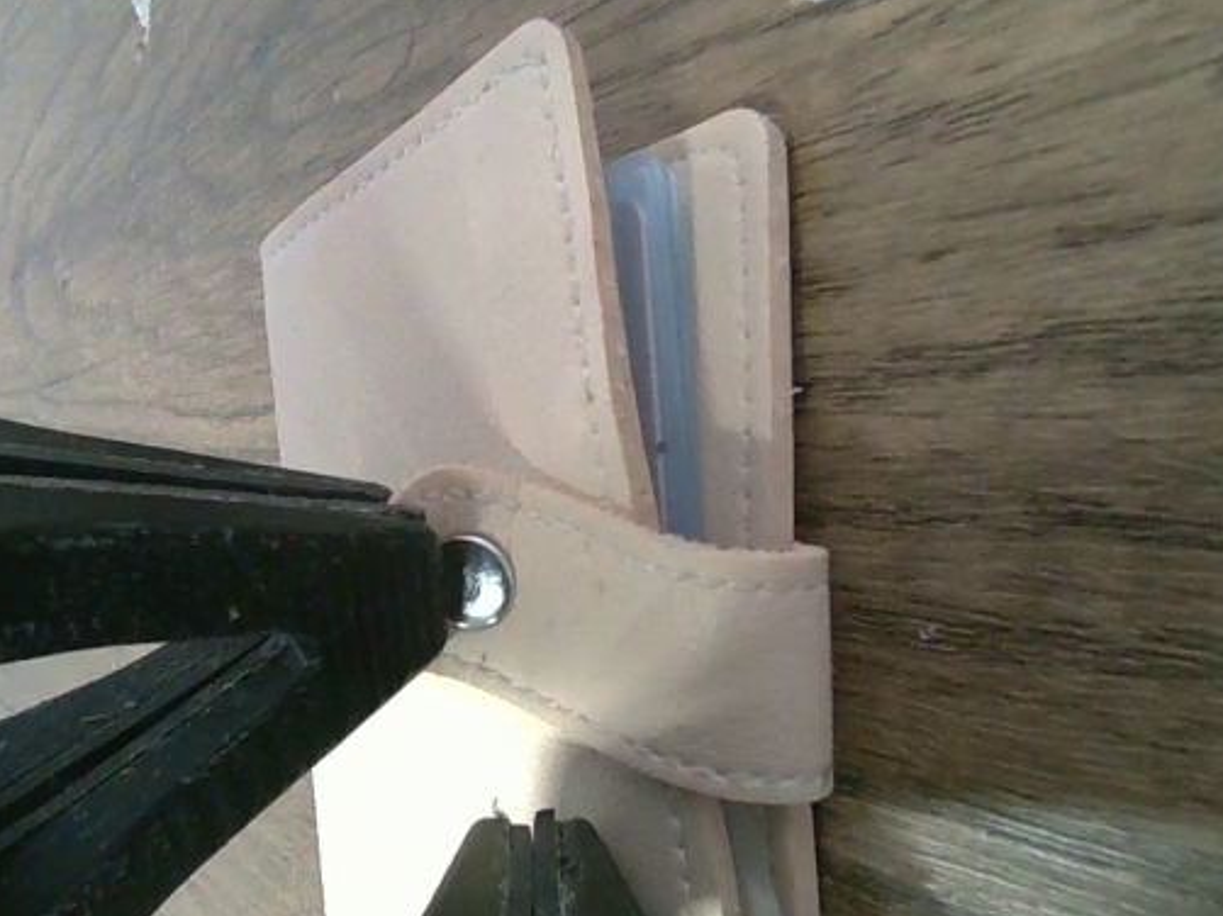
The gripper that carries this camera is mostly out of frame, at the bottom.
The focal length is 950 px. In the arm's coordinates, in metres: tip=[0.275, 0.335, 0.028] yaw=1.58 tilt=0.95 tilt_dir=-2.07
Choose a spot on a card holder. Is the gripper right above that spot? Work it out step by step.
Card holder: pixel (649, 690)
Where the gripper would land: (654, 838)
Error right in the picture ≈ 0.015 m
Error up in the picture ≈ 0.021 m
Picture right, in the arm's axes = (cos(yaw), sin(yaw)) = (cos(1.58), sin(1.58)) = (-0.009, 1.000)
Picture up, in the arm's axes = (-sin(yaw), cos(yaw)) = (-1.000, -0.009)
Move = error right × picture right + error up × picture up = 0.015 × (-0.009, 1.000) + 0.021 × (-1.000, -0.009) = (-0.021, 0.015) m
Target = tip + move = (0.275, 0.335) + (-0.021, 0.015) = (0.254, 0.350) m
Length of the move = √((-0.021)² + 0.015²) = 0.026 m
Lined up (within 0.02 m)? 0.026 ≥ 0.02, so no
